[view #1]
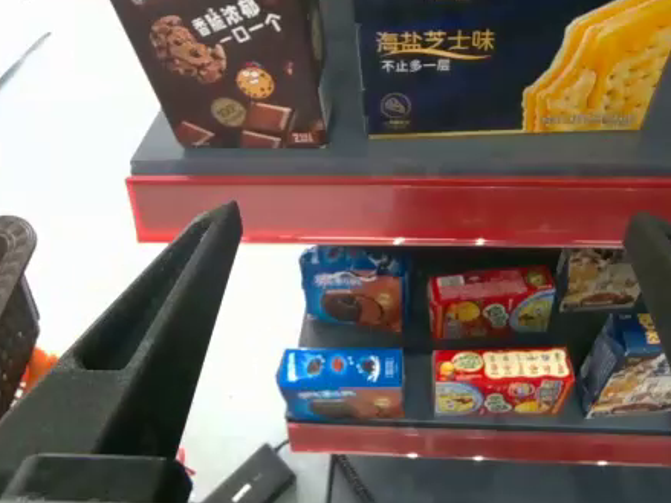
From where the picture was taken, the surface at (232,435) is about 110 centimetres away.
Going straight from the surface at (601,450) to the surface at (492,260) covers 25 centimetres.
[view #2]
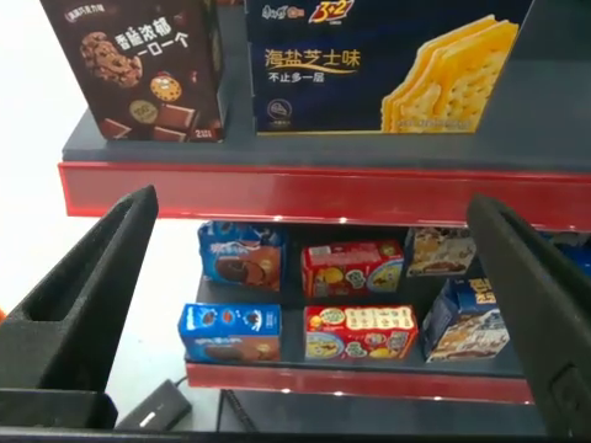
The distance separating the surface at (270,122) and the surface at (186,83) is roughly 6 centimetres.
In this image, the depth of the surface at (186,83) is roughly 25 centimetres.
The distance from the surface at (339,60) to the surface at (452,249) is 44 centimetres.
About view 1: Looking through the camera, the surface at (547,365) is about 50 centimetres away.
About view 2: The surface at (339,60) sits 25 centimetres from the camera.
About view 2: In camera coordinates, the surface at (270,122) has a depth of 28 centimetres.
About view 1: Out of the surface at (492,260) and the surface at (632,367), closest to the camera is the surface at (632,367).
